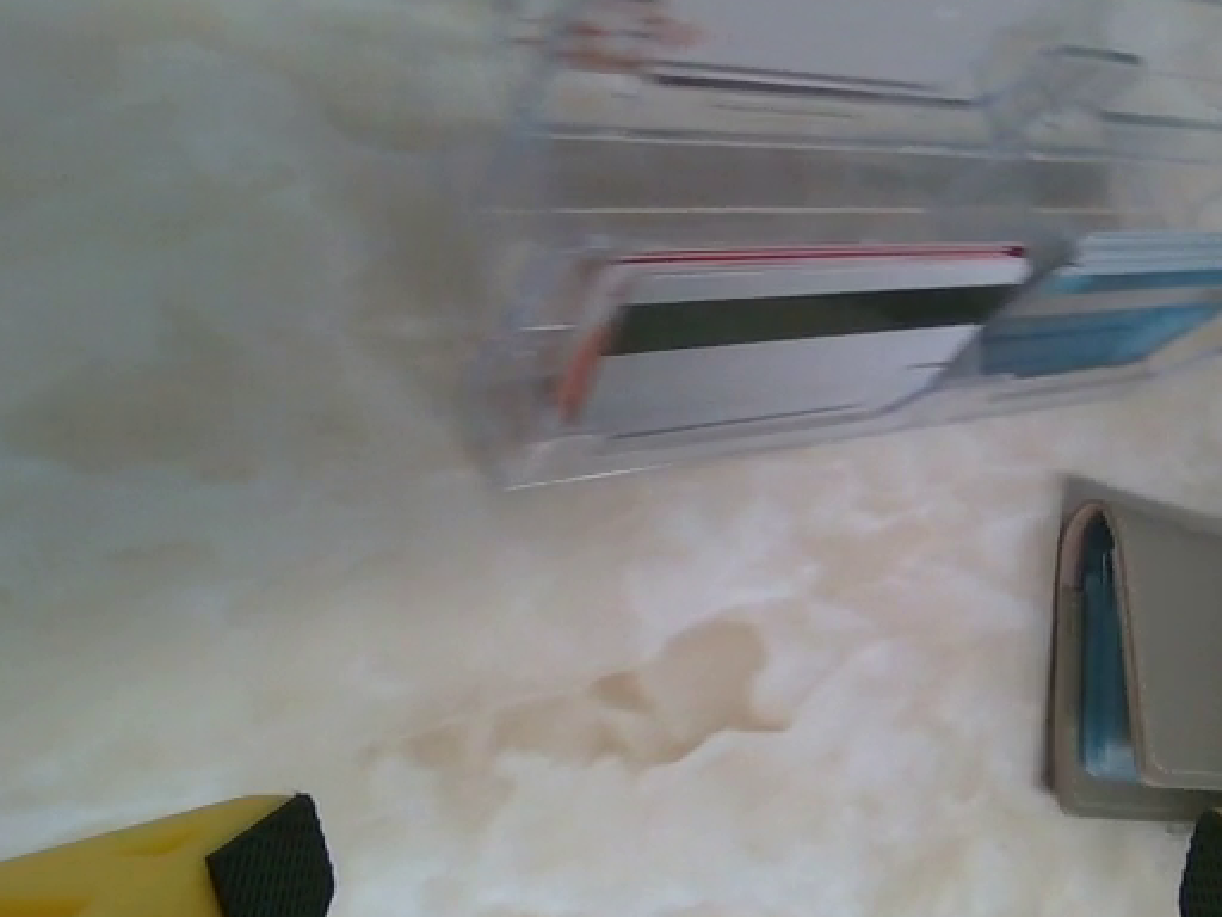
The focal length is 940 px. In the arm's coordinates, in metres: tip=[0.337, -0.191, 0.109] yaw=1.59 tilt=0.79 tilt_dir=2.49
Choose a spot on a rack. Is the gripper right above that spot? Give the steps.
Rack: pixel (602, 170)
Spot straight below the gripper: (484, 749)
Error right in the picture ≈ 0.018 m
Error up in the picture ≈ 0.118 m
Picture right, in the arm's axes = (cos(yaw), sin(yaw)) = (cos(1.59), sin(1.59)) = (-0.019, 1.000)
Picture up, in the arm's axes = (-sin(yaw), cos(yaw)) = (-1.000, -0.019)
Move = error right × picture right + error up × picture up = 0.018 × (-0.019, 1.000) + 0.118 × (-1.000, -0.019) = (-0.118, 0.016) m
Target = tip + move = (0.337, -0.191) + (-0.118, 0.016) = (0.219, -0.175) m
Length of the move = √((-0.118)² + 0.016²) = 0.119 m
Lined up (within 0.02 m)? 0.119 ≥ 0.02, so no
